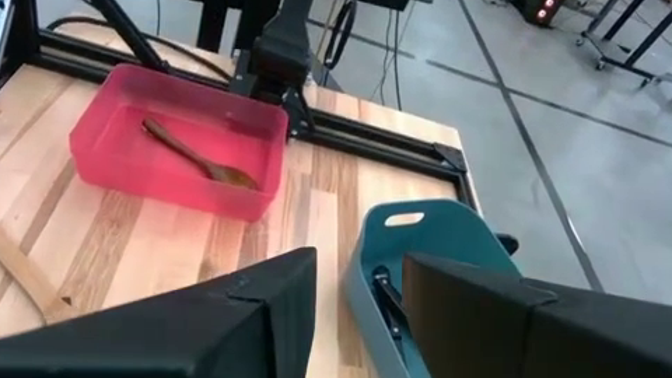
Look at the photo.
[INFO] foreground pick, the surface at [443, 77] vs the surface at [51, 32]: the surface at [51, 32]
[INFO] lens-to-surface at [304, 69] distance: 657mm
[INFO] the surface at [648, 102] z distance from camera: 4291mm
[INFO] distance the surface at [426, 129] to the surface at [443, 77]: 2476mm
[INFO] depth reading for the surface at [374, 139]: 827mm
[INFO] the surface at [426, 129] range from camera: 916mm
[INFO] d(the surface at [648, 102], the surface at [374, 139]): 4543mm
